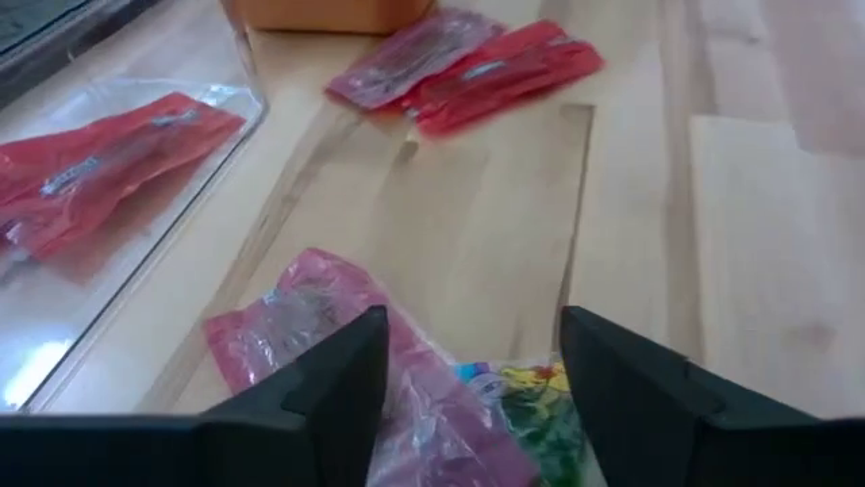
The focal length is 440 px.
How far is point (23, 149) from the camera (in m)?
0.22
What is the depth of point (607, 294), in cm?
15.3
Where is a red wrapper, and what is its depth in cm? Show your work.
Pixel: (533, 60)
Opposite edges: (407, 110), (582, 40)
Apparent size = sqrt((582 - 407)^2 + (110 - 40)^2) = 188 px
Real size: about 10.7 cm
Distance = focal length * real size / apparent size = 440 * 10.7 / 188 = 25.0 cm
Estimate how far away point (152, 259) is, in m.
0.18
